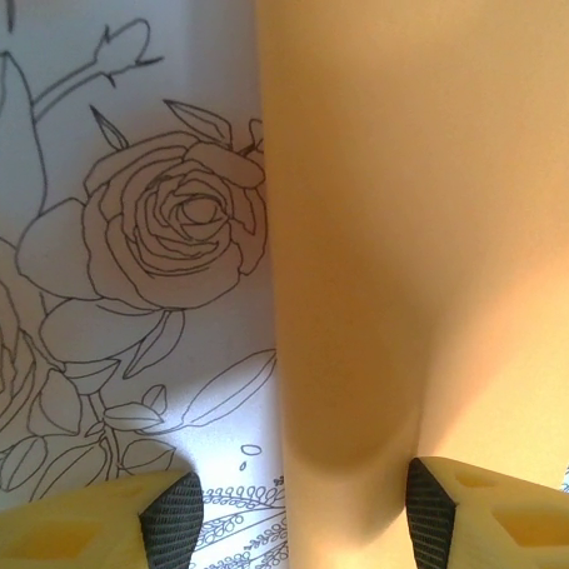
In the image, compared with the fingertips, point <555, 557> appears lower.
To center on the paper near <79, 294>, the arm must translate left.
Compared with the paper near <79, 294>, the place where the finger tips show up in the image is lower.
